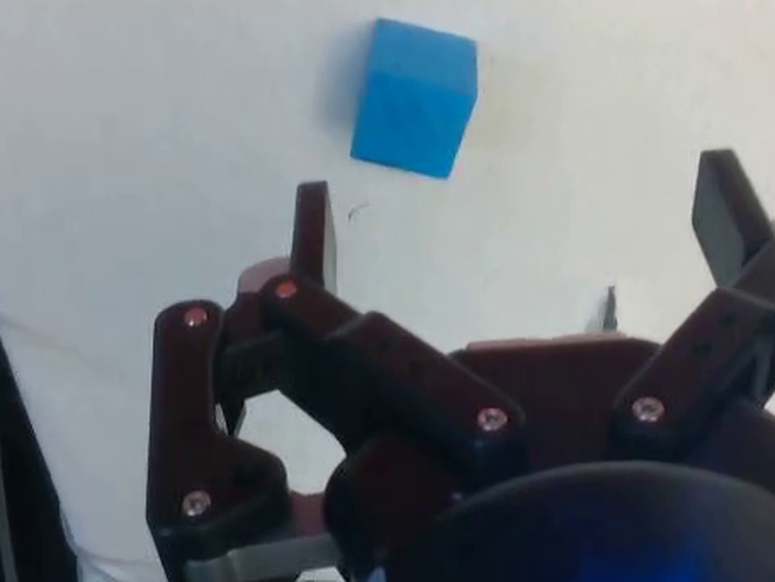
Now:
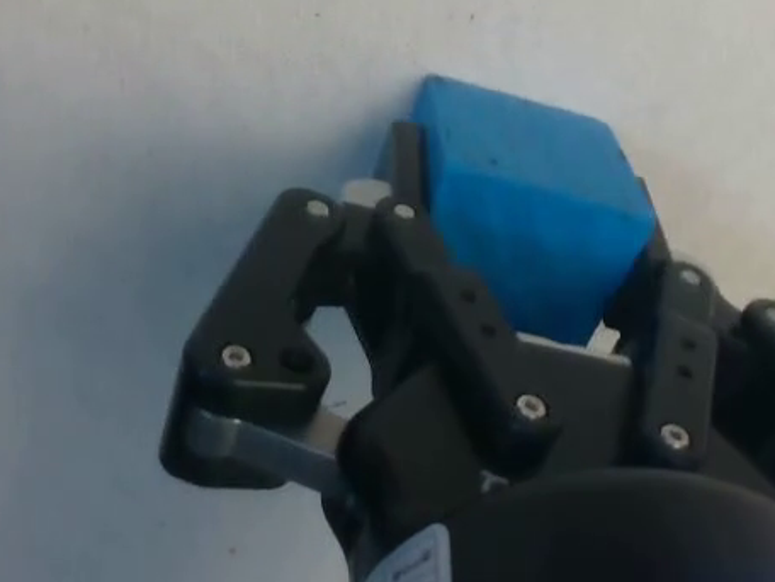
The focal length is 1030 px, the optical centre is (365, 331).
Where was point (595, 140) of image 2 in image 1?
[464, 51]
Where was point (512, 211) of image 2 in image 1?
[398, 93]
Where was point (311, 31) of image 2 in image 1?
[311, 3]
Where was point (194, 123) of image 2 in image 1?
[257, 54]
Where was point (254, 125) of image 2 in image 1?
[287, 52]
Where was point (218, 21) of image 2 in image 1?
[263, 2]
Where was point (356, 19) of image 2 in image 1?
out of view
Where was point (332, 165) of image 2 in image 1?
[331, 71]
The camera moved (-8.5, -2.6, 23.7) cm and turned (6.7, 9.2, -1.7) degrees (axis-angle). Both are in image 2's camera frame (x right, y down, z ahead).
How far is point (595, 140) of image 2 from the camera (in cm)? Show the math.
Same point in image 1: (464, 51)
Lens distortion: small
Without the rotation = (464, 51) rotated by (-6.7, -9.2, 1.7) degrees = (304, 178)
Parallax in x = 304 − 595 = -291 px
Pixels from centre = 304 − 365 = -61 px
Depth = (focal length × move right − pixels from centre × move ahead) ÷ parallax = (1030 × (-8.5) − (-61) × 23.7) ÷ (-291) = (-8755 − (-1445.7)) ÷ (-291) = -7309.3 ÷ (-291) = 25.1 cm
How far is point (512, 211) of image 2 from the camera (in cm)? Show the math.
Same point in image 1: (398, 93)
Lens distortion: small
Without the rotation = (398, 93) rotated by (-6.7, -9.2, 1.7) degrees = (238, 215)
Parallax in x = 238 − 512 = -274 px
Pixels from centre = 238 − 365 = -127 px
Depth = (focal length × move right − pixels from centre × move ahead) ÷ parallax = (1030 × (-8.5) − (-127) × 23.7) ÷ (-274) = (-8755 − (-3009.9)) ÷ (-274) = -5745.1 ÷ (-274) = 21.0 cm
